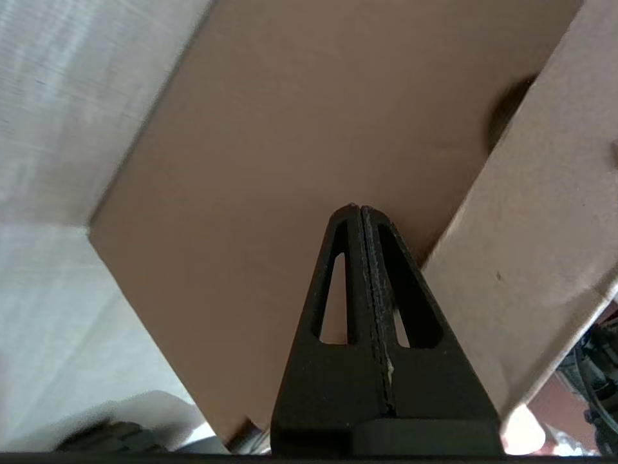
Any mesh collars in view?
no
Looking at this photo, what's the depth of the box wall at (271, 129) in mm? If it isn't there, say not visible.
156 mm
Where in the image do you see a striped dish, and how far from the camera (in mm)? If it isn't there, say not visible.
not visible
